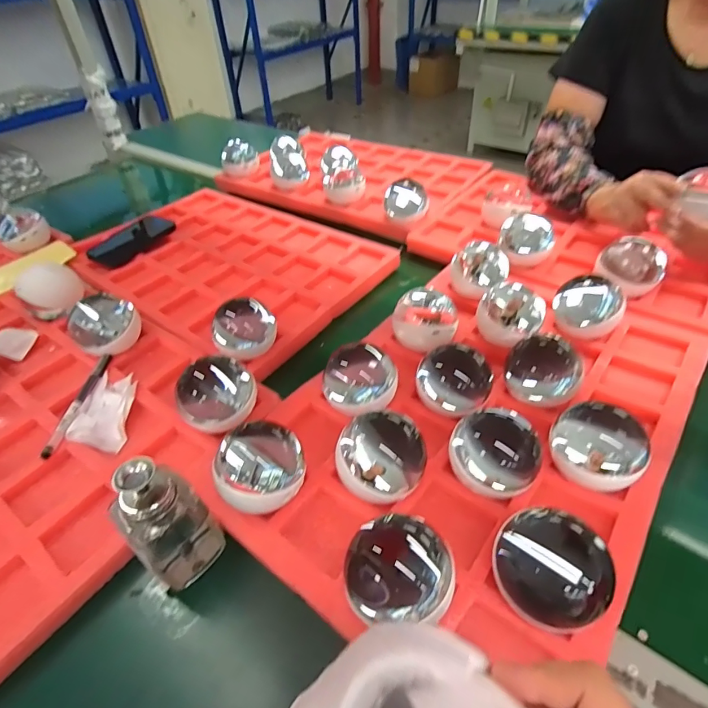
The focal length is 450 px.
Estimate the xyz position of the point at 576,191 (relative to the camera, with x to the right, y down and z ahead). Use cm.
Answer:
(35.6, -26.0, 71.4)

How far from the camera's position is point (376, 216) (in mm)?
819

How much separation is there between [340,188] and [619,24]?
0.548 metres

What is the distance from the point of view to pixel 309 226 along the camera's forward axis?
792mm

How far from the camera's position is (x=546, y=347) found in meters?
0.470

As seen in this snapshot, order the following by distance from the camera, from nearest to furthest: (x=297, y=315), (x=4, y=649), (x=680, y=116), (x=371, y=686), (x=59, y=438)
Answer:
(x=371, y=686) → (x=4, y=649) → (x=59, y=438) → (x=297, y=315) → (x=680, y=116)

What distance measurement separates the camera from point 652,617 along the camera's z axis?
49.5cm

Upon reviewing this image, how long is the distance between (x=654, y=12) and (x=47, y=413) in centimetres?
107.2

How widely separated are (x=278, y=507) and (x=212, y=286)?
16.41 inches

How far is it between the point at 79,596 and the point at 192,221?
2.154ft

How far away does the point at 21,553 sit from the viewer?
37.4cm

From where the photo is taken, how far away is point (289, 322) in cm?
59.0

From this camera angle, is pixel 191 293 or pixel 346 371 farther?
pixel 191 293

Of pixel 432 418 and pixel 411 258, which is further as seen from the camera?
pixel 411 258

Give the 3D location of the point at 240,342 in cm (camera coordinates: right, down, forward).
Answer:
(-13.1, -1.3, 51.6)

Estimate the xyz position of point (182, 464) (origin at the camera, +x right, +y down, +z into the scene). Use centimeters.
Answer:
(-17.7, 11.4, 45.9)

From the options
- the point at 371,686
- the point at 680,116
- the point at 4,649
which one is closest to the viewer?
the point at 371,686

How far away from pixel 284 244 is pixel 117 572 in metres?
0.538

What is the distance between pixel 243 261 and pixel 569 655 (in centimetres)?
64.2

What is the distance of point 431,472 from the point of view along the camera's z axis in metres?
0.413

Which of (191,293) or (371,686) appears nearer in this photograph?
(371,686)

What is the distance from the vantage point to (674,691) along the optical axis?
30.1 centimetres

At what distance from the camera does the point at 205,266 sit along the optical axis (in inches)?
28.14
